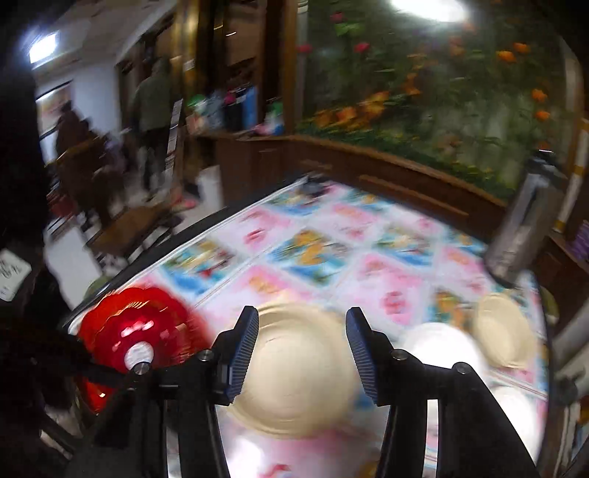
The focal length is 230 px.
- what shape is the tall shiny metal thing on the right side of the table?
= a cylinder
- Checking: how far is the red plates at pixel <136, 331> from my camera right now? (in m)
= 0.249
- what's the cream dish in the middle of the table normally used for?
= serving or holding food
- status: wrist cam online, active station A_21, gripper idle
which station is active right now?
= The active station is A_21.
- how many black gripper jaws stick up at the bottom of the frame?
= two
